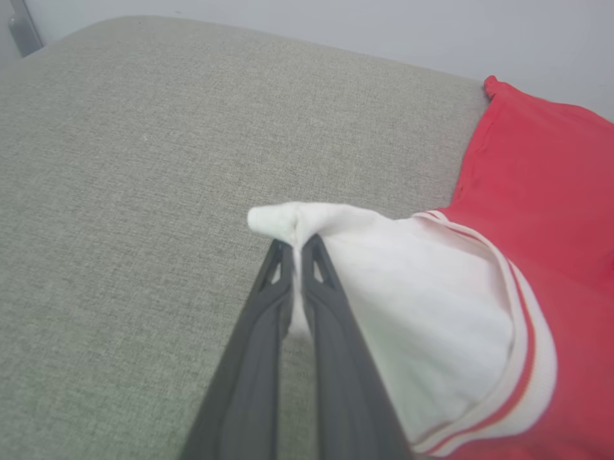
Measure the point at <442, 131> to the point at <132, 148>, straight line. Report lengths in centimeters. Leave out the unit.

24.1

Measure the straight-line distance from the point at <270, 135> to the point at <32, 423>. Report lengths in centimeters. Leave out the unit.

20.0

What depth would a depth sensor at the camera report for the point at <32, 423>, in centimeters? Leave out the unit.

11.9

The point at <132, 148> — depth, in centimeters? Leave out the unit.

20.7

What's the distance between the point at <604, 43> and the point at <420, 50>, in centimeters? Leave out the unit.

28.1

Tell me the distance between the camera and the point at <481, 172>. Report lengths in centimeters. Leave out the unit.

23.8

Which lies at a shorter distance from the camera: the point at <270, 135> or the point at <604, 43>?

point at <270, 135>

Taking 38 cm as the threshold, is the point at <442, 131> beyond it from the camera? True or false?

False.

